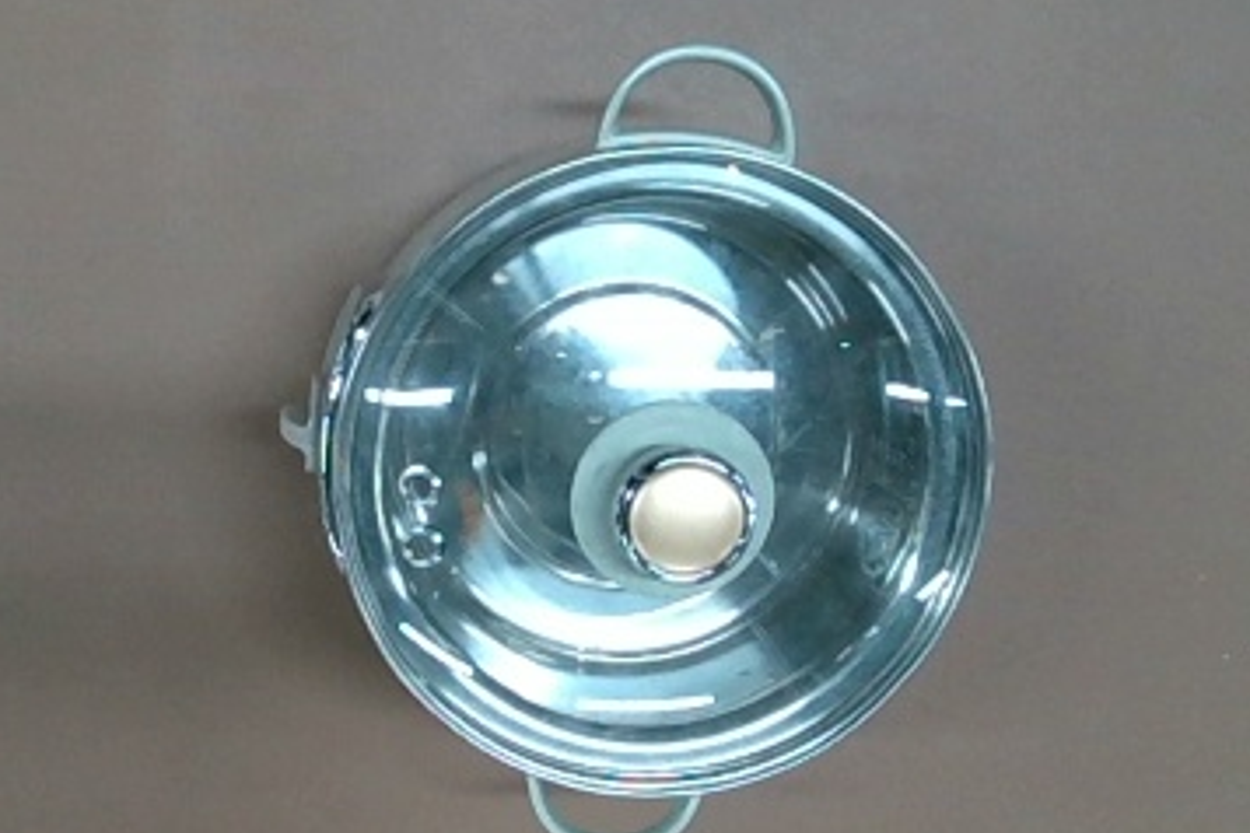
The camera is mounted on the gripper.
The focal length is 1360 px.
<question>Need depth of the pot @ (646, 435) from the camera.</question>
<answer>17.9in.</answer>
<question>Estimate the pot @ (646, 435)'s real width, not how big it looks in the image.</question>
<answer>9.4in.</answer>
